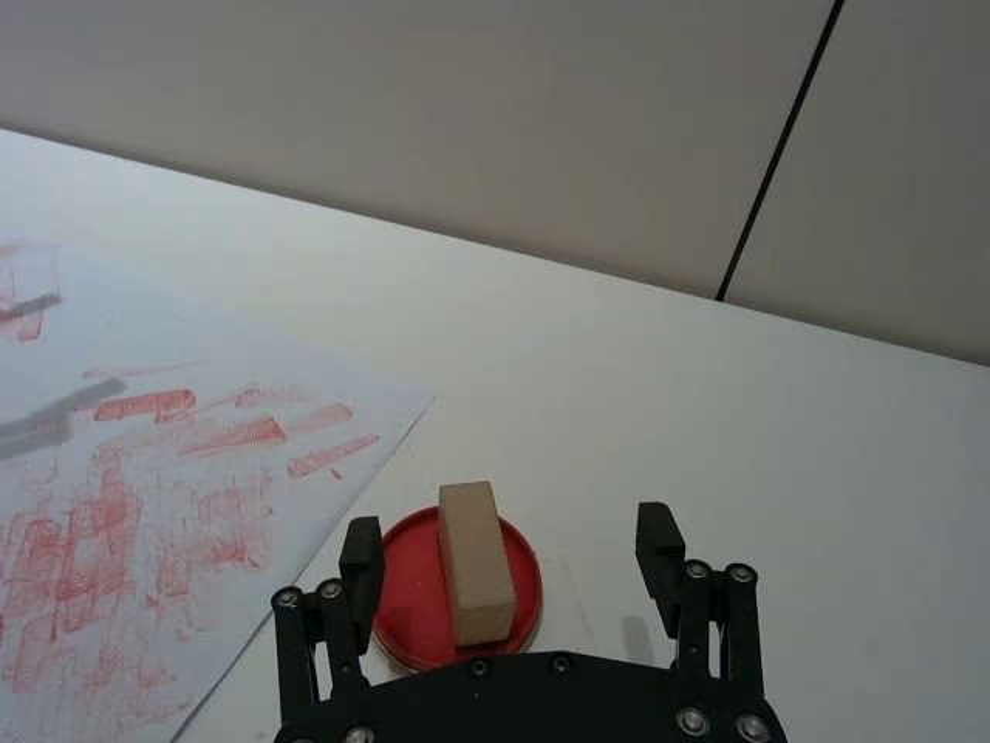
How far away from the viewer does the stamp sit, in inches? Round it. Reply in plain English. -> Maybe 7 inches.
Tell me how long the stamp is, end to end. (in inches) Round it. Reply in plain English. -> That's around 2 inches.
